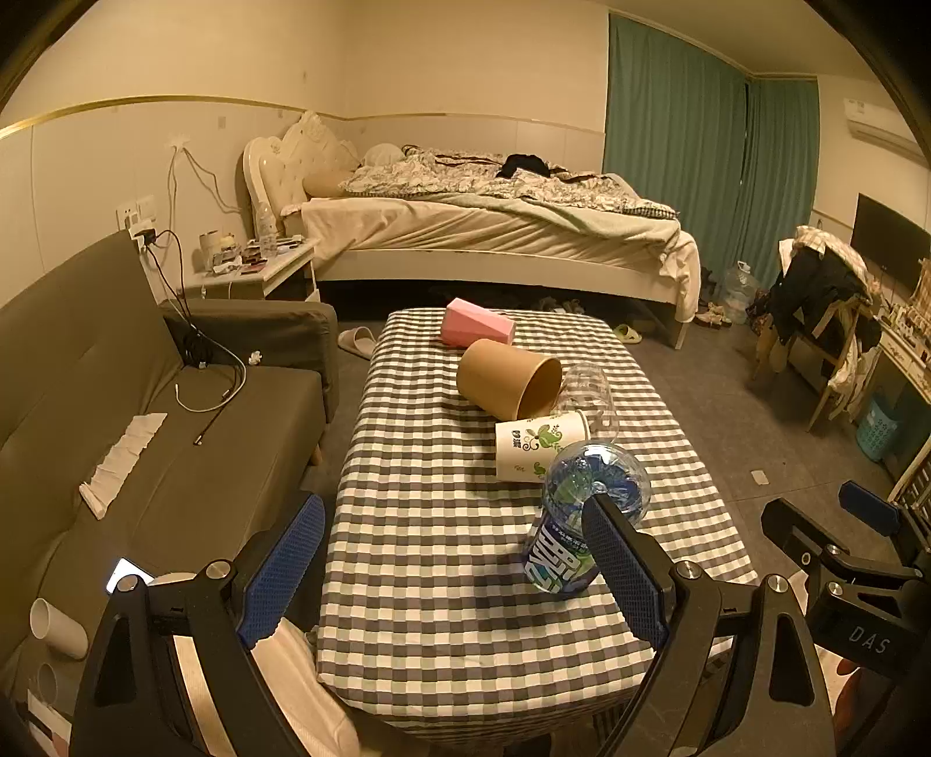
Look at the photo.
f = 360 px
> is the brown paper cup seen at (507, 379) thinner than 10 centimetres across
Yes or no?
Yes.
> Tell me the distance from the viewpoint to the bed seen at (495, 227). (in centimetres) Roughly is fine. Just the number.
135
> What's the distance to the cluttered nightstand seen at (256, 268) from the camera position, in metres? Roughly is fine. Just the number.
0.97
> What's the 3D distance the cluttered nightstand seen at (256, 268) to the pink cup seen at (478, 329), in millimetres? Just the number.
888
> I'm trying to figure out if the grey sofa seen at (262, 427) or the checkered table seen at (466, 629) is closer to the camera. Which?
checkered table
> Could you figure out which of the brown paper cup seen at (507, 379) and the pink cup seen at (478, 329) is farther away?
pink cup
